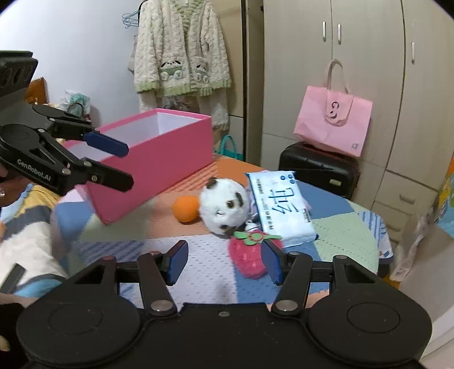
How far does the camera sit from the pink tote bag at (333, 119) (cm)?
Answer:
Maybe 76.2 centimeters.
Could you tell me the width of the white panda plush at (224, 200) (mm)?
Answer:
The white panda plush at (224, 200): about 68 millimeters.
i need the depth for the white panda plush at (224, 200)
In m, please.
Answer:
That's 0.269 meters.
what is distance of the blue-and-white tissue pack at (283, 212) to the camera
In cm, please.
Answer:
It's 28.7 centimeters away.
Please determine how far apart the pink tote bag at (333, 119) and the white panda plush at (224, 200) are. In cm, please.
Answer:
I get 75.2 centimeters.
